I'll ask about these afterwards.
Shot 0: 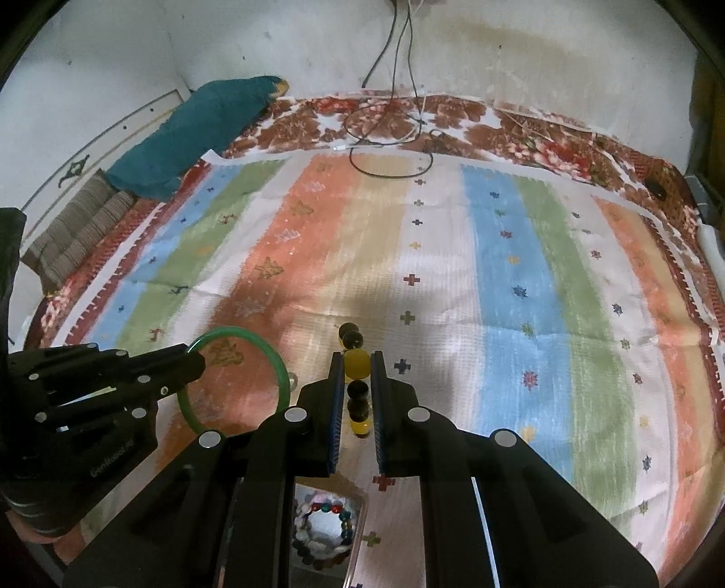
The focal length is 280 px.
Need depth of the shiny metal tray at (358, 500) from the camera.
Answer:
about 19.4 centimetres
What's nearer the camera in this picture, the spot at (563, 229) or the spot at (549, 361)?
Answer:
the spot at (549, 361)
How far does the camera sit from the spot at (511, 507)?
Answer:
about 4.1 centimetres
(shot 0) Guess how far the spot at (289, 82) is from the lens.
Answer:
about 75.0 centimetres
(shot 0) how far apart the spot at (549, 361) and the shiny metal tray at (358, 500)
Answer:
about 24.2 centimetres
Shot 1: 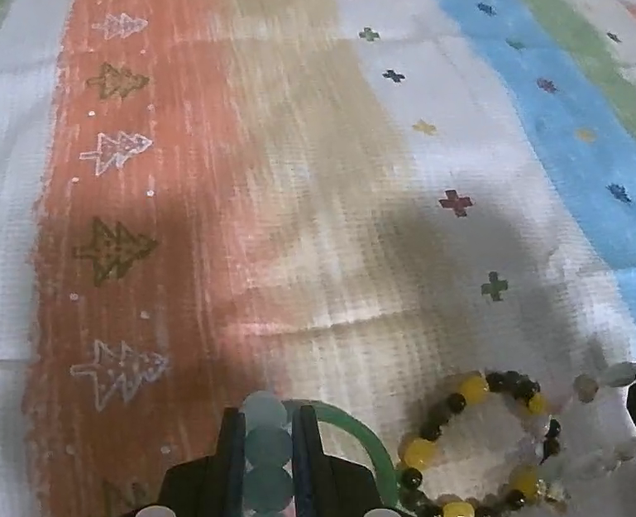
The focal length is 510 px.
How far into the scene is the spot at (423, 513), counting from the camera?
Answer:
about 19.4 centimetres
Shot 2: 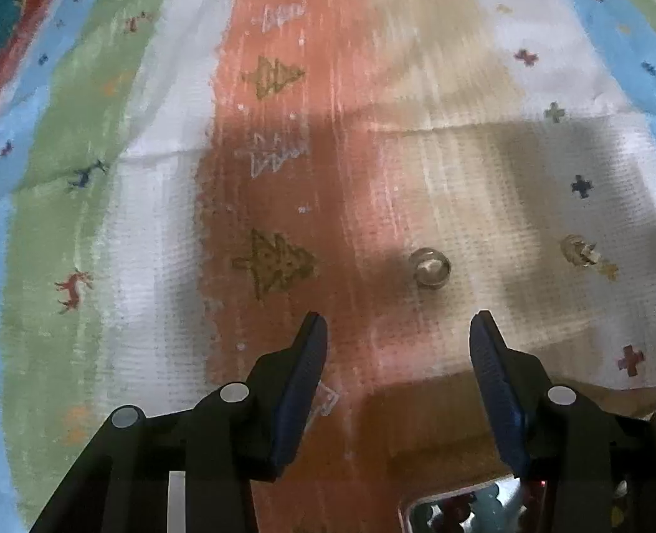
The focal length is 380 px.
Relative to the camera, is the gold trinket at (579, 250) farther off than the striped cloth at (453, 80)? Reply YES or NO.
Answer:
NO
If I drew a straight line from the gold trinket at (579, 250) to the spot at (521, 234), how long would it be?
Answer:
about 3.9 centimetres
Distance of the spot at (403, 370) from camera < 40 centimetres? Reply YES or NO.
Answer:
YES
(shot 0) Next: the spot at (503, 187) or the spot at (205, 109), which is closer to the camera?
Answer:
the spot at (503, 187)
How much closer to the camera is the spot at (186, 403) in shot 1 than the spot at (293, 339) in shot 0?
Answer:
9.4 centimetres
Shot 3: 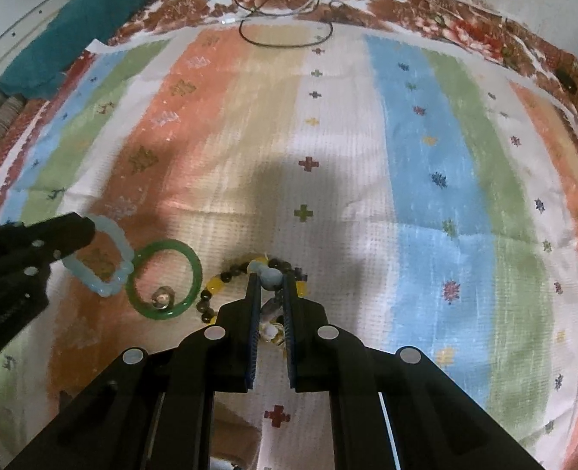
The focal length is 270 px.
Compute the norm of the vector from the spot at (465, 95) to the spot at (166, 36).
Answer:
about 59.6 centimetres
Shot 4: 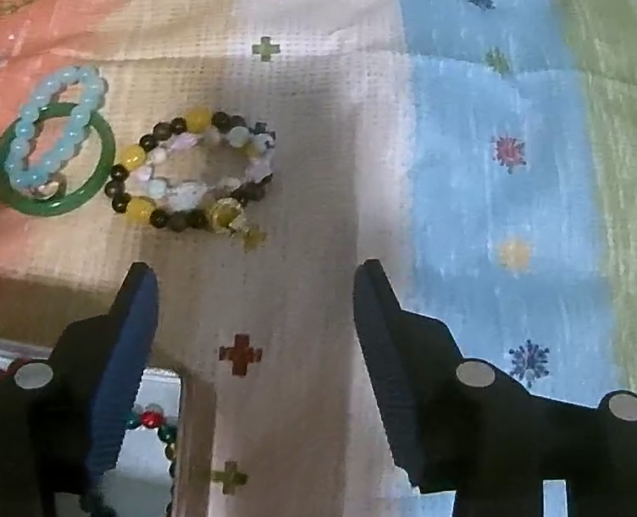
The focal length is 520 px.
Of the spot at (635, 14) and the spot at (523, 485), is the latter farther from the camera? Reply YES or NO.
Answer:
NO
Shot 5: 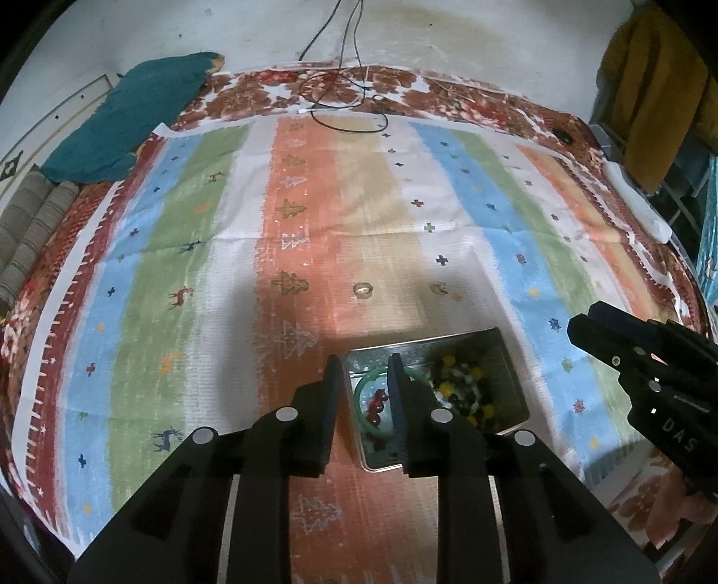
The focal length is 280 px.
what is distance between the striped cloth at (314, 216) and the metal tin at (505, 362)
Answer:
about 29.5 centimetres
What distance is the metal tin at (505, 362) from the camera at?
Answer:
about 21.6 centimetres
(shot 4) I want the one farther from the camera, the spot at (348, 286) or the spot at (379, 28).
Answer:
the spot at (379, 28)
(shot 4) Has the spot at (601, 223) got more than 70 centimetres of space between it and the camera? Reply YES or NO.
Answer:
NO
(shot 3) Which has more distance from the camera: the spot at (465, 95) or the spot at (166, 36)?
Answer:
the spot at (166, 36)
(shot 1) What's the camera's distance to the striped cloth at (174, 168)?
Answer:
about 27.2 centimetres
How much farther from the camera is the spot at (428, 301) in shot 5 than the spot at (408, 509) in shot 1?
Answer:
11.6 centimetres
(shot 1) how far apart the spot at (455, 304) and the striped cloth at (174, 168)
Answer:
about 16.7 centimetres
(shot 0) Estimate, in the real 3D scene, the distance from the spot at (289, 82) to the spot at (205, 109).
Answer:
about 31.9 centimetres
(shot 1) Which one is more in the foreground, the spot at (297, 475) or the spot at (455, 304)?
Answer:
the spot at (297, 475)
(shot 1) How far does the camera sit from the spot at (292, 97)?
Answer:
about 31.6 centimetres
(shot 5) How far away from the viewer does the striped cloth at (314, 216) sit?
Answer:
about 36.4 centimetres
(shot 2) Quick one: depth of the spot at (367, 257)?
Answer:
about 19.7 centimetres
